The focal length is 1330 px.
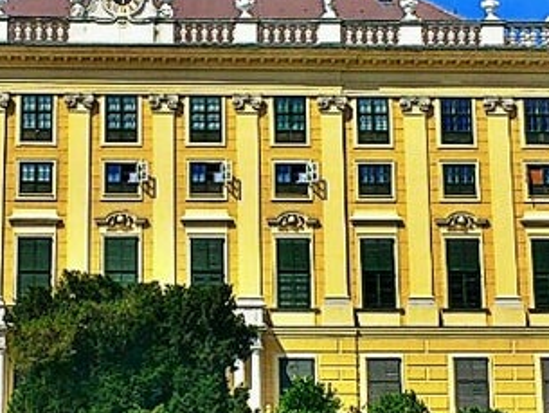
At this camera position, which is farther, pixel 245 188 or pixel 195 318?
pixel 245 188

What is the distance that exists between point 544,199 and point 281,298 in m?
9.07

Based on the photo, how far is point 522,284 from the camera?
43066 millimetres

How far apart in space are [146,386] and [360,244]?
1306 centimetres

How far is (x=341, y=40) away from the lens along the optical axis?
43.3m

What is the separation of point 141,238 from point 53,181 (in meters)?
3.33

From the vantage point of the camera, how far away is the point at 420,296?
42.4 metres

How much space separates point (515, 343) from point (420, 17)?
11.6 m

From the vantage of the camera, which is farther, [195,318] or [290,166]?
[290,166]

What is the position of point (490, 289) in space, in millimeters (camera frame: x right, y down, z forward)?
(6783, 2611, 42942)

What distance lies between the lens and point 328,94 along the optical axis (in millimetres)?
43161

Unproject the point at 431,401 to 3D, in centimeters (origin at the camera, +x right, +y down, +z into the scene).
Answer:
(481, 600, 4187)

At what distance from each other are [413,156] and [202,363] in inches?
541

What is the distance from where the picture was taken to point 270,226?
139 feet

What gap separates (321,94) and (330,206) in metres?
3.66

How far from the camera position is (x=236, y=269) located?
137 ft

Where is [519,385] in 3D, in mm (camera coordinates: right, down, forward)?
(7568, 5534, 42373)

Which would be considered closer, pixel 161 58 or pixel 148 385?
pixel 148 385

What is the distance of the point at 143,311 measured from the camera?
104ft

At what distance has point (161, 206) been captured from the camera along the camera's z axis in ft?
137

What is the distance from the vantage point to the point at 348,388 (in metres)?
41.7
